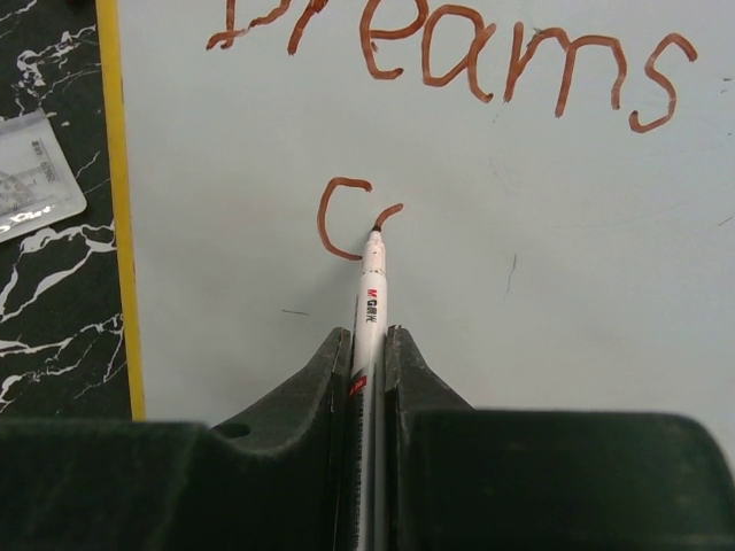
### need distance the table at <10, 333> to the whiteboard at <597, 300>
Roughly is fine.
313 mm or so.

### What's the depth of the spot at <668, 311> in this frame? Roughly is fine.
The depth is 218 mm.

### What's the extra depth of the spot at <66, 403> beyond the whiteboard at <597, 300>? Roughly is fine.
64 mm.

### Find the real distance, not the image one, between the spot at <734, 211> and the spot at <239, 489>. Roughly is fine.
Estimated: 226 mm.

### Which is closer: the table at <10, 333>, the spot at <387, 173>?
The spot at <387, 173>.

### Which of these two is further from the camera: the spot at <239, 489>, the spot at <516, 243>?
The more distant is the spot at <516, 243>.

